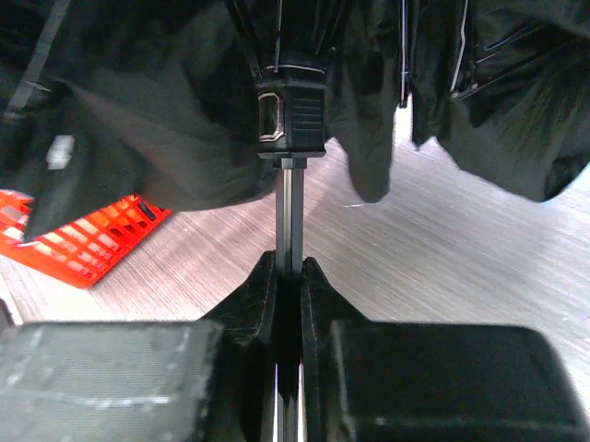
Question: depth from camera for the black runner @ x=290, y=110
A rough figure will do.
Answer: 10 centimetres.

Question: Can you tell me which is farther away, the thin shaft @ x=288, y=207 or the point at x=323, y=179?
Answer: The point at x=323, y=179.

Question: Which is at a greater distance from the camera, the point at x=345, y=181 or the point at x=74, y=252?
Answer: The point at x=345, y=181.

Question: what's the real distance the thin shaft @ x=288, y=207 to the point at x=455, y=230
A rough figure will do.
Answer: 33 centimetres.

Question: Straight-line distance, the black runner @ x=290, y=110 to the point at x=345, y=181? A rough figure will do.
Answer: 37 centimetres.

